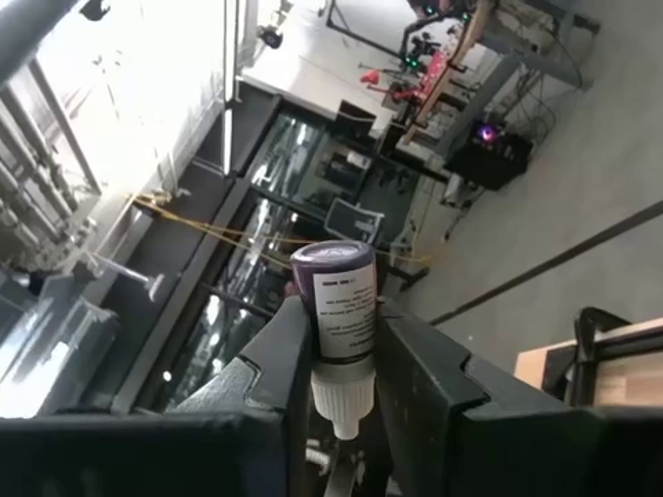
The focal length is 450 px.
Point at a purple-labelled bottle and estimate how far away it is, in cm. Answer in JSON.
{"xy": [334, 274], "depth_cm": 9.4}
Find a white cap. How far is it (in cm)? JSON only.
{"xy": [341, 380], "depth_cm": 10.1}
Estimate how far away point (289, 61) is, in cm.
464.9
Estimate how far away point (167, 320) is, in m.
4.153
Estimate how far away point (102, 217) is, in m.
3.612
